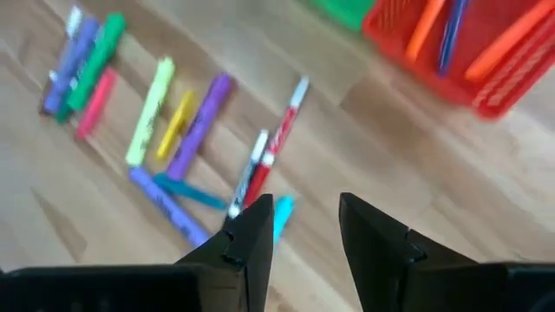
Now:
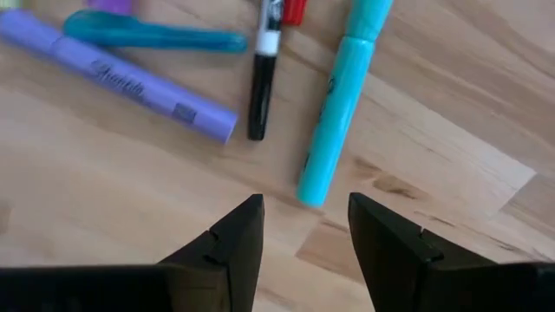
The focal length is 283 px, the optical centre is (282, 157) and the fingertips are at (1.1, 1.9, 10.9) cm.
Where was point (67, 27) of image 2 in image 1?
[154, 178]
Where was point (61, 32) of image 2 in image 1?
[151, 180]
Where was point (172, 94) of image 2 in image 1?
[183, 219]
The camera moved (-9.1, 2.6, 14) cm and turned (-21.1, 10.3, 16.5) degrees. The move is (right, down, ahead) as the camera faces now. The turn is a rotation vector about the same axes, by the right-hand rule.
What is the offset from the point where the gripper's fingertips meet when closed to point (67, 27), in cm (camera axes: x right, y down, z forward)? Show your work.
In image 1: (154, 178)
Lens distortion: small
Corrected for the turn = (154, 178) rotated by (21.1, -10.3, -16.5) degrees = (81, 118)
Parallax in y = 118 − 27 = 91 px
Pixels from centre = 118 − 157 = -39 px
Depth = (focal length × move down − pixels from centre × move ahead) ÷ parallax = (283 × 2.6 − (-39) × 14) ÷ 91 = (735.8 − (-546)) ÷ 91 = 1281.8 ÷ 91 = 14.1 cm
Right of the camera ≈ -10.9 cm
Down from the camera ≈ -6.6 cm
Offset = (right, down, depth) − fingertips = (-10.9, -6.6, 14.1) − (1.1, 1.9, 10.9) = (-12.0, -8.5, 3.2) cm
Between the fingers? no
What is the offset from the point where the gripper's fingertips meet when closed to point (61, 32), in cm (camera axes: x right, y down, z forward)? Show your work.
In image 1: (151, 180)
Lens distortion: small
Corrected for the turn = (151, 180) rotated by (21.1, -10.3, -16.5) degrees = (79, 121)
Parallax in y = 121 − 32 = 89 px
Pixels from centre = 121 − 157 = -36 px
Depth = (focal length × move down − pixels from centre × move ahead) ÷ parallax = (283 × 2.6 − (-36) × 14) ÷ 89 = (735.8 − (-504)) ÷ 89 = 1239.8 ÷ 89 = 13.9 cm
Right of the camera ≈ -11.0 cm
Down from the camera ≈ -6.2 cm
Offset = (right, down, depth) − fingertips = (-11.0, -6.2, 13.9) − (1.1, 1.9, 10.9) = (-12.1, -8.1, 3.0) cm
Between the fingers? no
